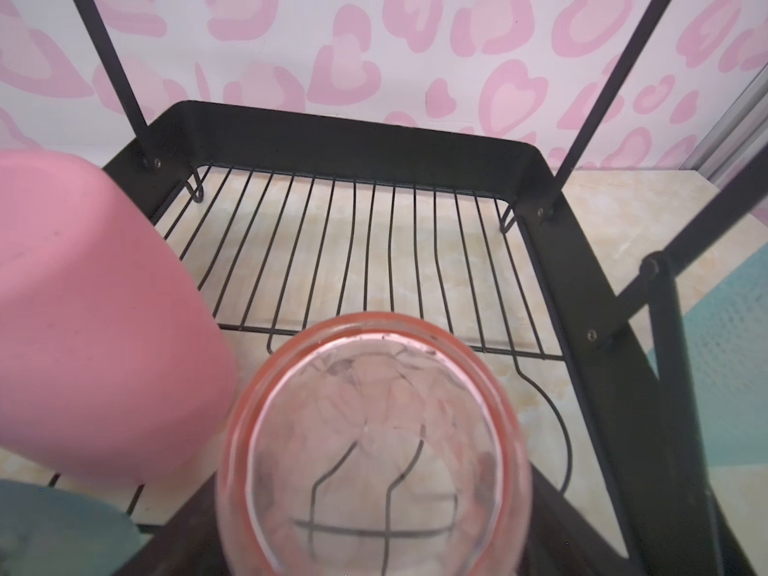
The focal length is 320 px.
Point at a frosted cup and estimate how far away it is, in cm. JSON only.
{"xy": [80, 365], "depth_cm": 8.5}
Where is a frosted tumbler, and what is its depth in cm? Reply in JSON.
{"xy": [749, 358], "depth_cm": 13.3}
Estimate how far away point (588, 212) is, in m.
0.325
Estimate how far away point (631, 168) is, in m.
0.426
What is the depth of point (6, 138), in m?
0.299
